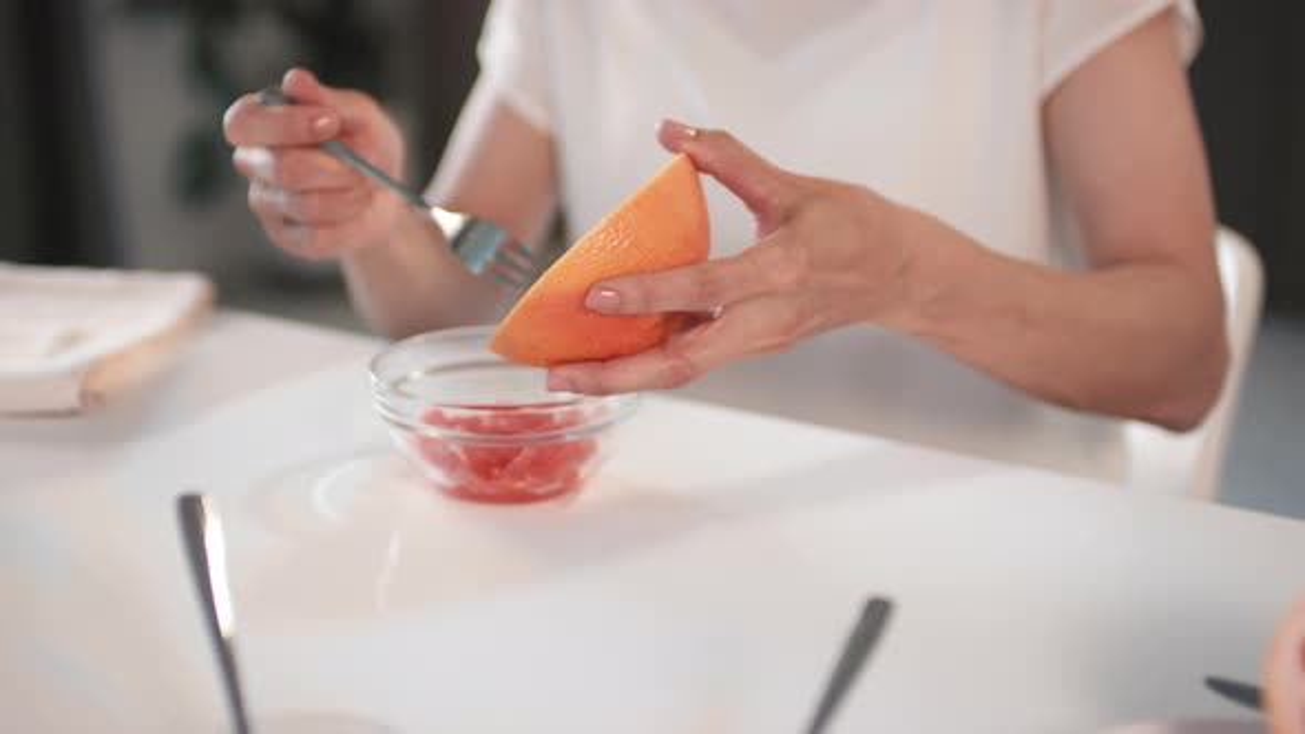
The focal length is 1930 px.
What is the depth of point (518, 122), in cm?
114.9
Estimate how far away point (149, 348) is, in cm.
93.8
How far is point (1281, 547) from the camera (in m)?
0.76
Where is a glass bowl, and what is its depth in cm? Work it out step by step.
Pixel: (489, 418)
Endpoints: (372, 376), (602, 460)
Size in pixels = √((602 - 372)² + (460 - 376)²) = 245 px
Actual size ≈ 10.1 cm
Distance from the camera = focal length · actual size / size in pixels = 1930 · 10.1 / 245 = 79.6 cm
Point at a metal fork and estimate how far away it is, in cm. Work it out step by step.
Pixel: (454, 226)
Endpoints: (259, 93), (534, 279)
Size in pixels = √((534 - 259)² + (279 - 93)²) = 332 px
Actual size ≈ 15.3 cm
Distance from the camera = focal length · actual size / size in pixels = 1930 · 15.3 / 332 = 88.9 cm
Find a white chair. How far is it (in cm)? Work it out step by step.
Pixel: (1213, 436)
Endpoints: (1168, 494), (1255, 253)
Size in pixels = √((1255 - 1168)² + (494 - 253)²) = 256 px
Actual size ≈ 13.8 cm
Distance from the camera = focal length · actual size / size in pixels = 1930 · 13.8 / 256 = 104.0 cm
